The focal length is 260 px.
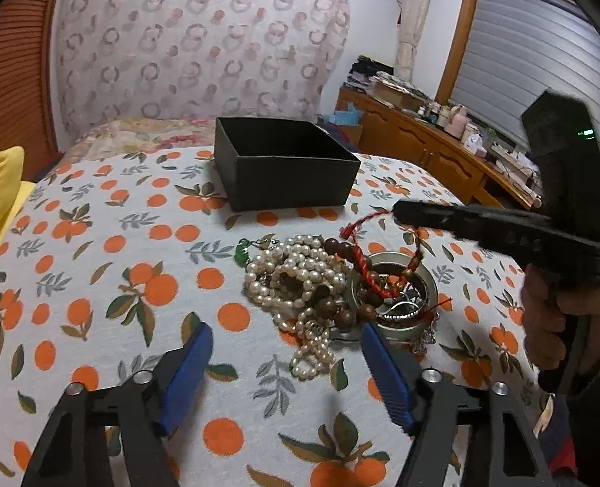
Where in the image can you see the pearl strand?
[297,276]

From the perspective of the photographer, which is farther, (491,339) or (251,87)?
(251,87)

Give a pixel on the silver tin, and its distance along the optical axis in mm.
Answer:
[405, 330], 155 mm

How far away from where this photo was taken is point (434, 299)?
0.169 m

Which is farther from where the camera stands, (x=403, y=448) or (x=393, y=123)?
(x=393, y=123)

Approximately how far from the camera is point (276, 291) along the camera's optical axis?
171mm

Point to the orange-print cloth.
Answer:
[79, 268]

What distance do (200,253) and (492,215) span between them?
19.8 centimetres

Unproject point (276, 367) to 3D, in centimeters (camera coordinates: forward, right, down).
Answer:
(13.8, -1.3, 7.2)

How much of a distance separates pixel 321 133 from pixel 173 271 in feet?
0.793

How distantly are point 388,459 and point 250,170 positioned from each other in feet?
0.765

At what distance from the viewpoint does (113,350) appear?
0.375ft

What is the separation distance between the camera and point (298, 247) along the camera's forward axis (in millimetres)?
192

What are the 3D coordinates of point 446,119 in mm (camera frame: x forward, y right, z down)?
(1492, 1064, -916)

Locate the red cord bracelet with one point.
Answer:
(348, 231)

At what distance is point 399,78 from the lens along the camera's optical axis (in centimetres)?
173.5

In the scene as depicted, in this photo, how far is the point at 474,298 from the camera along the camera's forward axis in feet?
0.737

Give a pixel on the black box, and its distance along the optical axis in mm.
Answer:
(288, 172), 225 mm

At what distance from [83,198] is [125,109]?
1913 mm

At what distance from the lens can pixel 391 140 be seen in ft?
5.396

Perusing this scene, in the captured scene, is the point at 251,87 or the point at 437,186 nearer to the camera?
the point at 437,186

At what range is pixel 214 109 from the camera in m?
1.785
